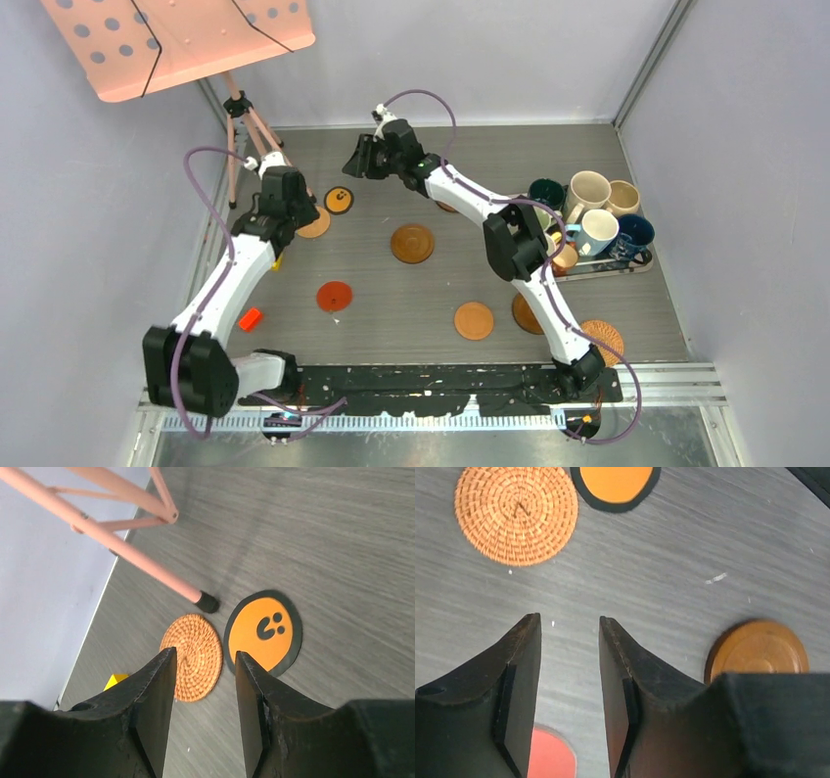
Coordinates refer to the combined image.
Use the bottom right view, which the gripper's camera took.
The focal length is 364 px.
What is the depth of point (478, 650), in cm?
29.4
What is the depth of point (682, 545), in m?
0.335
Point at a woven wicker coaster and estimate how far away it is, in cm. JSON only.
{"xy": [516, 503], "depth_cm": 29.5}
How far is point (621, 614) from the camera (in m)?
0.322
